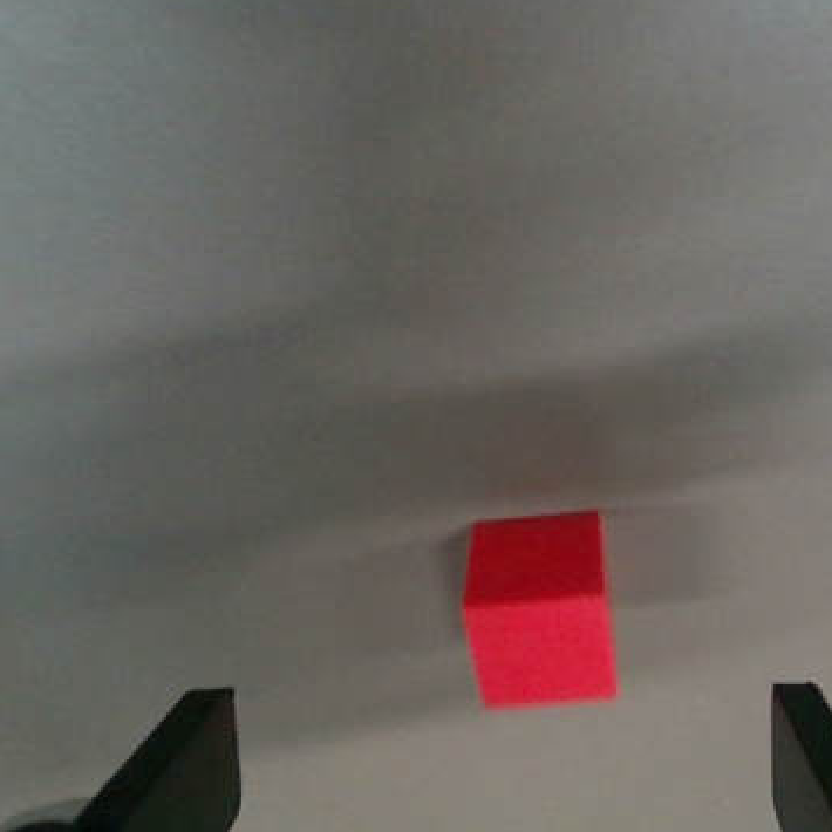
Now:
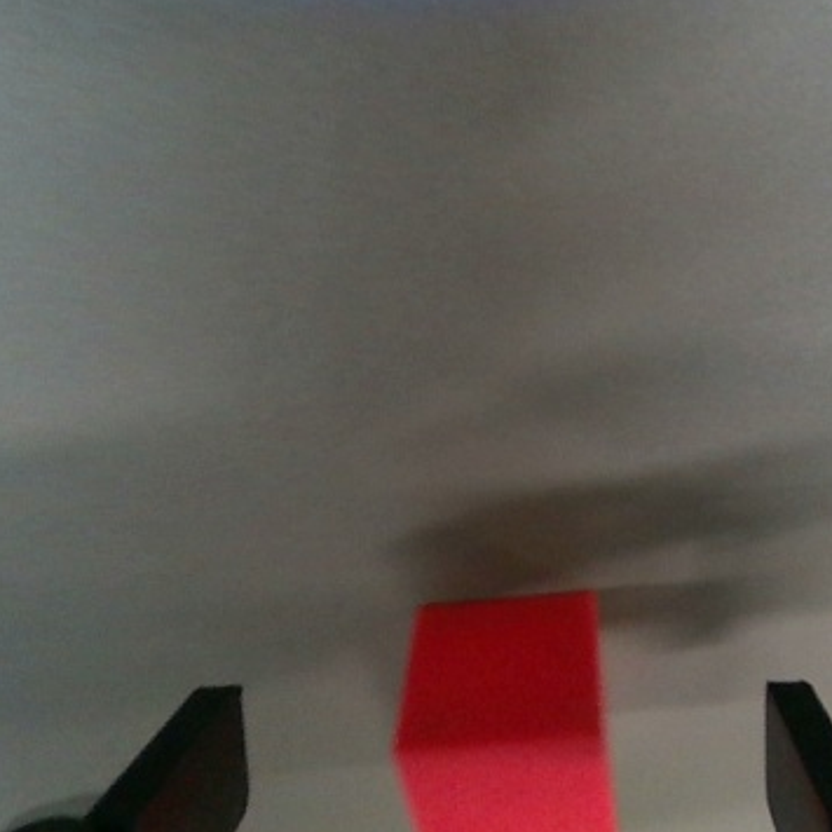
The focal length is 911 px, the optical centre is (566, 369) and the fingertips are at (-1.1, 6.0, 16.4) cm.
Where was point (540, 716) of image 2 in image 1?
[562, 583]
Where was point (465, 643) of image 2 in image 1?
[507, 543]
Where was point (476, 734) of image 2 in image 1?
[518, 595]
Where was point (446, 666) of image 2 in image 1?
[494, 556]
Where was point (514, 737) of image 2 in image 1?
[544, 596]
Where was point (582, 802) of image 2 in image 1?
[592, 641]
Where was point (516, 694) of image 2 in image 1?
[545, 572]
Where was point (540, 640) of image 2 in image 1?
[562, 542]
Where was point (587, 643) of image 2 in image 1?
[595, 538]
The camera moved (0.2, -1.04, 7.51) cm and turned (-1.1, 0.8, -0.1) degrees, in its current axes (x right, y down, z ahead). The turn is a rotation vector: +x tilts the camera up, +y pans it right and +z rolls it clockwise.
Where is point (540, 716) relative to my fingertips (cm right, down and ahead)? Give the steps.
Same point in image 1: (562, 583)
Lens distortion: small
With the camera's turn undone = (562, 583) rotated by (1.1, -0.8, 0.1) degrees = (549, 565)
Disparity in y = 565 - 716 = -151 px
Pixels from centre = 565 - 369 = 196 px
Depth = (focal length * move down - pixels from centre * move ahead) / disparity = (911 * (-1.04) - 196 * 7.51) / (-151) = (-947.44 - 1471.96) / (-151) = -2419.4 / (-151) = 16.0 cm
Right of the camera = (x - centre x) * depth / focal length = (540 - 566) * 16.0 / 911 = -0.5 cm
Down from the camera = (y - centre y) * depth / focal length = (716 - 369) * 16.0 / 911 = 6.1 cm
From the fingertips = (right, down, depth) - fingertips = (-0.5, 6.1, 16.0) - (-1.1, 6.0, 16.4) = (0.6, 0.1, -0.4) cm
Is that point where the fingertips would close? yes
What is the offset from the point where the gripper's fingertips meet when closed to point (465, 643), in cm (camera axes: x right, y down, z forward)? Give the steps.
Same point in image 1: (507, 543)
Lens distortion: small
With the camera's turn undone = (507, 543) rotated by (1.1, -0.8, 0.1) degrees = (494, 525)
Disparity in y = 525 - 643 = -118 px
Pixels from centre = 525 - 369 = 156 px
Depth = (focal length * move down - pixels from centre * move ahead) / disparity = (911 * (-1.04) - 156 * 7.51) / (-118) = (-947.44 - 1171.56) / (-118) = -2119 / (-118) = 18.0 cm
Right of the camera = (x - centre x) * depth / focal length = (465 - 566) * 18.0 / 911 = -2.0 cm
Down from the camera = (y - centre y) * depth / focal length = (643 - 369) * 18.0 / 911 = 5.4 cm
From the fingertips = (right, down, depth) - fingertips = (-2.0, 5.4, 18.0) - (-1.1, 6.0, 16.4) = (-0.9, -0.6, 1.6) cm
Is that point where the fingertips would close? no
